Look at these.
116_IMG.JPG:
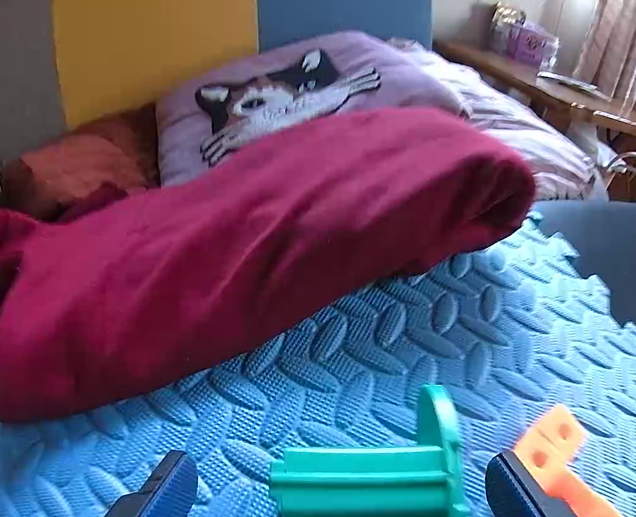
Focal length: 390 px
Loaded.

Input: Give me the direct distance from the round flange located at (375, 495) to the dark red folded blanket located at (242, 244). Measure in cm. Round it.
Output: 12 centimetres
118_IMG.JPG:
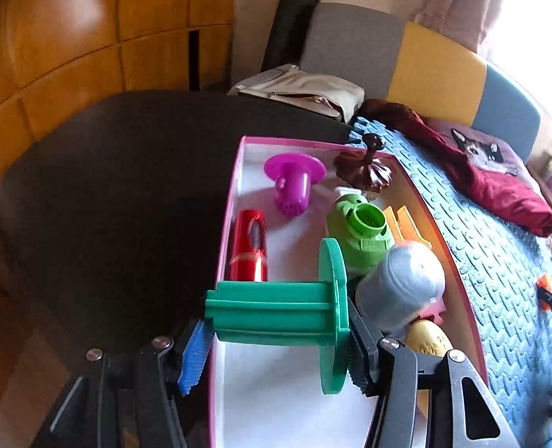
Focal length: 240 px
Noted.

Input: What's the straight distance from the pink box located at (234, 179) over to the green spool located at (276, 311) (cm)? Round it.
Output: 13 centimetres
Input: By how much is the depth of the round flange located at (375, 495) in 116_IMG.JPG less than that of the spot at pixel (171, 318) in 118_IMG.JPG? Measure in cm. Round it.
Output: 6 centimetres
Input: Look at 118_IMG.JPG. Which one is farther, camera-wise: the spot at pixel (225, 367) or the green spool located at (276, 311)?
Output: the spot at pixel (225, 367)
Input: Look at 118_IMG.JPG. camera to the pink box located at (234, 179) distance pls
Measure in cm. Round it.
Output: 20 centimetres
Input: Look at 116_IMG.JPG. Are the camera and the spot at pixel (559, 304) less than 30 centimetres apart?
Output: yes
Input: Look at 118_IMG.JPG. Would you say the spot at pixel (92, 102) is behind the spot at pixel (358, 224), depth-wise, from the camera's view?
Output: yes
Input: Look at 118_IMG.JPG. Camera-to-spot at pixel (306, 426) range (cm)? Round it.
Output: 10 centimetres
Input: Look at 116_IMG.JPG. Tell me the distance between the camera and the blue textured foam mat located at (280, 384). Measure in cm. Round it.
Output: 16 centimetres
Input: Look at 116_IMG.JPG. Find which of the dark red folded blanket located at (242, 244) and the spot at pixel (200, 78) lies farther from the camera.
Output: the spot at pixel (200, 78)
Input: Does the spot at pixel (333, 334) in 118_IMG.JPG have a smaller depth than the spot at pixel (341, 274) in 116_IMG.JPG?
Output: yes
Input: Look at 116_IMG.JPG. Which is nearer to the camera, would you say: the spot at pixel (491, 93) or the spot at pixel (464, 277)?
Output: the spot at pixel (464, 277)
